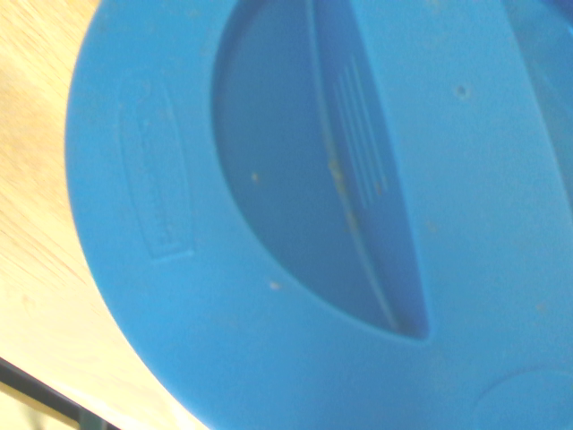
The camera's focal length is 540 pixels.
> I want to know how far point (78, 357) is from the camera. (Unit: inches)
Roughly 15.7 inches
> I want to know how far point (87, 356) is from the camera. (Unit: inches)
Roughly 15.8 inches
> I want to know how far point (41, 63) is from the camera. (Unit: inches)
Roughly 11.5 inches
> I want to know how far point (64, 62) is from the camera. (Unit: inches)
Roughly 11.7 inches
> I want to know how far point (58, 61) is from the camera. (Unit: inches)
Roughly 11.6 inches
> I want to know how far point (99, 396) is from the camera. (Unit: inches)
Roughly 16.6 inches
